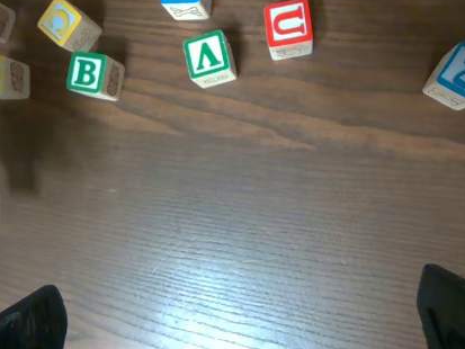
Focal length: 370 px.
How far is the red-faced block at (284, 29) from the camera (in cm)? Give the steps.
Real size ≈ 3.0 cm
Edges: (267, 32), (311, 25)
Size in the image = √((311 − 267)² + (32 − 25)²) = 45 px
Depth = focal length × real size ÷ size in the image = 370 × 3.0 ÷ 45 = 24.7 cm
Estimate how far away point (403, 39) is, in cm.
25.9
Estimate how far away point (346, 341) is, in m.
0.27
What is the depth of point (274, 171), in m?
0.28
